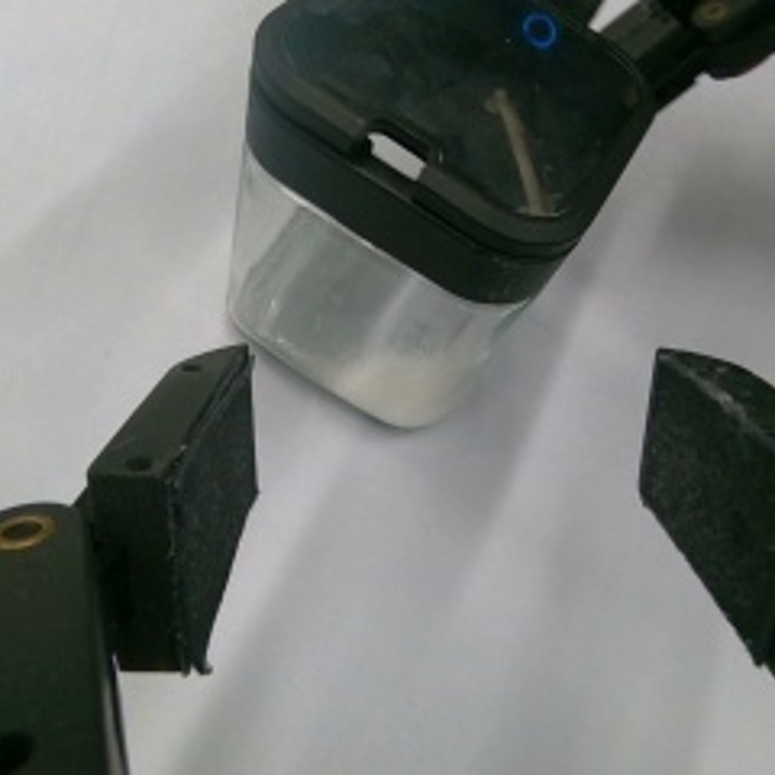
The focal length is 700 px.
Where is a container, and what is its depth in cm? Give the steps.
Position in the image: (450, 114)
Opposite edges: (252, 73), (553, 274)
Apparent span = sqrt((553 - 252)**2 + (274 - 73)**2) = 362 px
Actual span ~ 7.0 cm
Distance = focal length * actual span / apparent span = 700 * 7.0 / 362 = 13.5 cm
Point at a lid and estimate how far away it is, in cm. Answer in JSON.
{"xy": [479, 79], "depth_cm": 14.3}
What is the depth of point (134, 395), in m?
0.180
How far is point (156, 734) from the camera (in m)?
0.147
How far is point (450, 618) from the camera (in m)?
0.174
